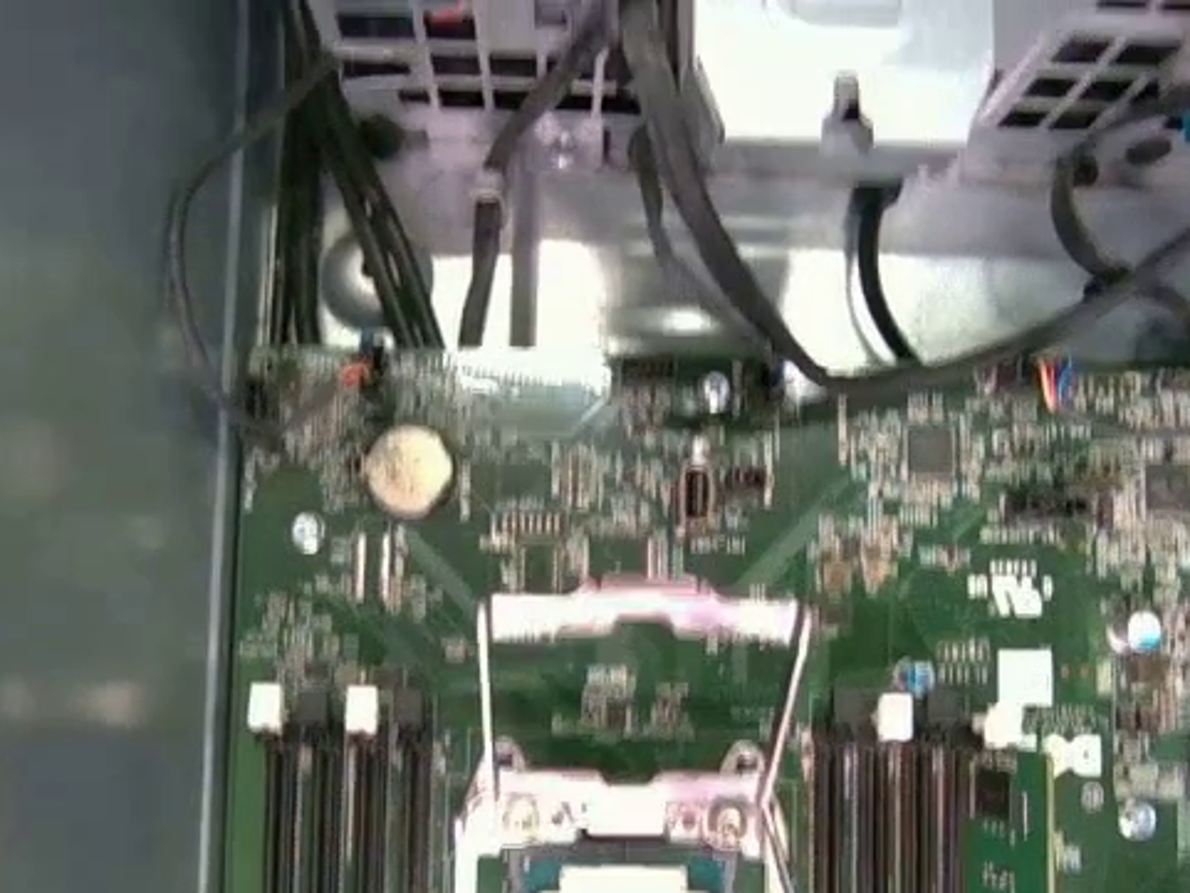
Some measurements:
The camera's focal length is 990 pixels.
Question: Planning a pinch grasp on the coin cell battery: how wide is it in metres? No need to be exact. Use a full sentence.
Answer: The real-world width of the coin cell battery is close to 0.02 m.

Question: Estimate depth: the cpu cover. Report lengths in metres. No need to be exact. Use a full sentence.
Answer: As far as I can tell, the cpu cover is 0.22 m from the camera.

